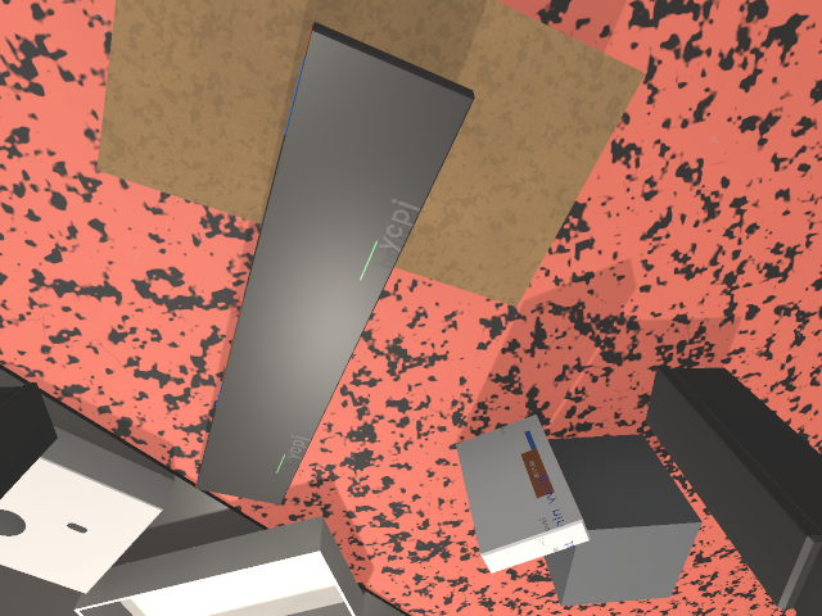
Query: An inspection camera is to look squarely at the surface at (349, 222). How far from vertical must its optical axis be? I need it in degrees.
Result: Approximately 12°.
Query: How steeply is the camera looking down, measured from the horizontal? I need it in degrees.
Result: Approximately 60°.
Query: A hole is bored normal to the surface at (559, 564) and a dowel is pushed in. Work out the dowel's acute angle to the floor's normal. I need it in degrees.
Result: Approximately 90°.
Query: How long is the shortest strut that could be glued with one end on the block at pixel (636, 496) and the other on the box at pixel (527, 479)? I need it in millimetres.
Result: Approximately 4 millimetres.
